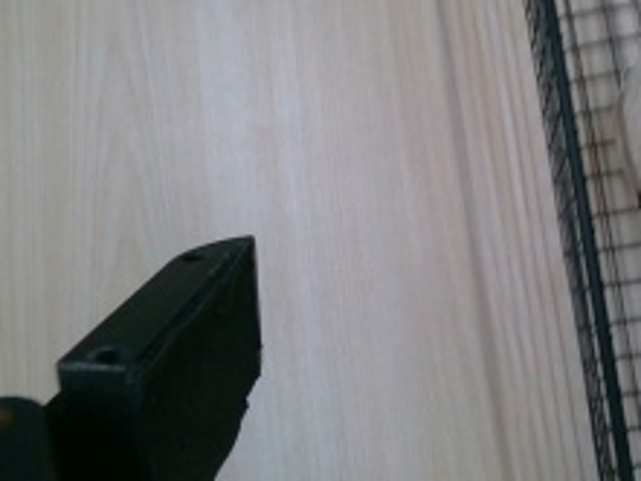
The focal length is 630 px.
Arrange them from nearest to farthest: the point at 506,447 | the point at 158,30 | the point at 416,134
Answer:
the point at 506,447 < the point at 416,134 < the point at 158,30

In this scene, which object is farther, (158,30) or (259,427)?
(158,30)

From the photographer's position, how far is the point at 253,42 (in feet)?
0.880

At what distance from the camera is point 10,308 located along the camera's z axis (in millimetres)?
284

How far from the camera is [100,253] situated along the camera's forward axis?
0.276 metres

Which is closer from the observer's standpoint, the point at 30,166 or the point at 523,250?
the point at 523,250

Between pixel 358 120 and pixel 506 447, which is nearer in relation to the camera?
pixel 506 447

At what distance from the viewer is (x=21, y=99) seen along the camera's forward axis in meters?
0.294

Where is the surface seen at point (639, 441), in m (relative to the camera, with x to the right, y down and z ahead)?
(0.114, 0.073, 0.211)

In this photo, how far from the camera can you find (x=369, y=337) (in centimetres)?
24.2

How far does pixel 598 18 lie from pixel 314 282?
0.152m

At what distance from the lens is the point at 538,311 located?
0.740 feet

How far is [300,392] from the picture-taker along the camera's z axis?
248mm

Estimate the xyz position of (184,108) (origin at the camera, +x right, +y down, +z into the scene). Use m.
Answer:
(-0.055, -0.055, 0.274)

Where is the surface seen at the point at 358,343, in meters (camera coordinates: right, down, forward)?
(0.015, 0.039, 0.243)

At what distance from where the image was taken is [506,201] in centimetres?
23.3

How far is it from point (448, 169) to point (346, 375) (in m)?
0.088

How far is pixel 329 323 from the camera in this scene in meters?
0.247

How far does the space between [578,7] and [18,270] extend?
252mm

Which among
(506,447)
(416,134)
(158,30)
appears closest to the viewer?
(506,447)

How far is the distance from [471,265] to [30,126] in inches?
7.73

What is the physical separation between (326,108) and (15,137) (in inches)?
5.34

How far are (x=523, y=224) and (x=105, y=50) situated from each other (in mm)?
191
